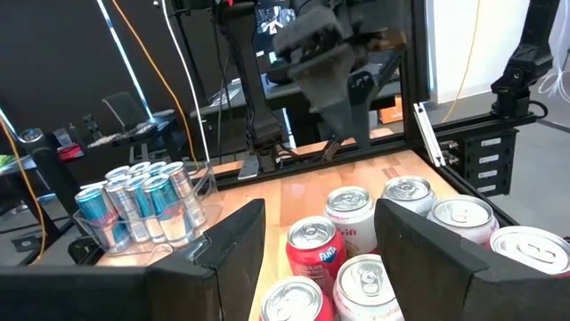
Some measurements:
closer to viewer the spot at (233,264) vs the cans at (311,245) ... the spot at (233,264)
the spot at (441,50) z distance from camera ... 2.90 m
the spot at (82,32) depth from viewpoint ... 2.84 m
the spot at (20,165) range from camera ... 2.01 m
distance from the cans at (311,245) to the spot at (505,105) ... 0.66 m
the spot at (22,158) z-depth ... 2.04 m
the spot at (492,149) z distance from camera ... 0.69 m
